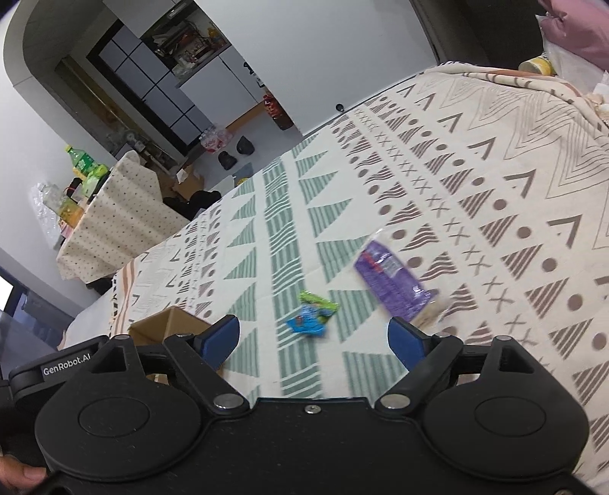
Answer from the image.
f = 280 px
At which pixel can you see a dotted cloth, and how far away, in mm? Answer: <122, 217>, 842 millimetres
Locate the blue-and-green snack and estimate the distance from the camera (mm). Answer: <310, 314>, 302 millimetres
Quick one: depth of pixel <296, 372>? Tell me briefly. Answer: About 296 millimetres from the camera.
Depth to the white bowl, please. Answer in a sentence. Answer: I can't tell, because I don't see any white bowl.
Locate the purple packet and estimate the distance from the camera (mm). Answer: <388, 278>, 273 millimetres
